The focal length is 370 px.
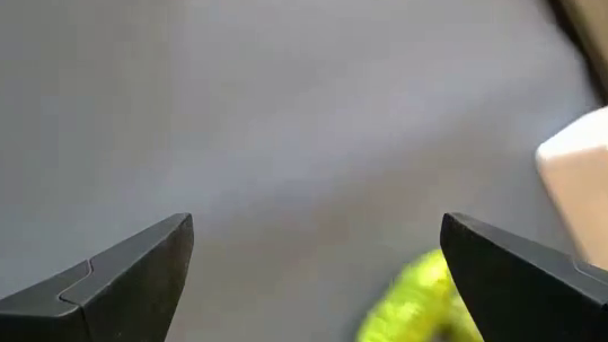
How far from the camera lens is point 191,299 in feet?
0.917

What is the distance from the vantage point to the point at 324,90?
0.336 m

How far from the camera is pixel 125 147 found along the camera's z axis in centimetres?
28.0

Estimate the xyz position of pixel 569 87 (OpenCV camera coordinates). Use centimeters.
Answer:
(30.8, -9.7, 42.8)

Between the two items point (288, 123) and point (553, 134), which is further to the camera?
point (553, 134)

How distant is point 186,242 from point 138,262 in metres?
0.028

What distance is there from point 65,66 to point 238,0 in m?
0.152

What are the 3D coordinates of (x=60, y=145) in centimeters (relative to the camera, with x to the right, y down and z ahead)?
(-18.4, -2.0, 26.8)

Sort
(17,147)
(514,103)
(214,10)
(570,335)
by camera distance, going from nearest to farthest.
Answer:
(570,335), (17,147), (214,10), (514,103)

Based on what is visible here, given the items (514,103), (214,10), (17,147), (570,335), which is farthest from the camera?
(514,103)

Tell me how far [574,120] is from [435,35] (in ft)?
0.649

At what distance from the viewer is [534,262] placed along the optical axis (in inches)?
2.90

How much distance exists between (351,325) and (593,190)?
268 millimetres

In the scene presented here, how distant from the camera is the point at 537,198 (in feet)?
1.293

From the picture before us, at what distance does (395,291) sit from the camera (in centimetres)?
30.4

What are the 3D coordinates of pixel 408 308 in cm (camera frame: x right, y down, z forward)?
(8.3, 10.9, 29.0)

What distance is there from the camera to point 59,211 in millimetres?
262

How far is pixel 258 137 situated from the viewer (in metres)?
0.311

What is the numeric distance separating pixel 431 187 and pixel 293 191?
139 millimetres

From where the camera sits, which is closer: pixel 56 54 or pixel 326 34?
pixel 56 54

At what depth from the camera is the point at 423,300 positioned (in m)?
0.292

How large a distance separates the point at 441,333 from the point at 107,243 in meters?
0.299

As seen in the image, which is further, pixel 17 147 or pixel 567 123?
pixel 567 123
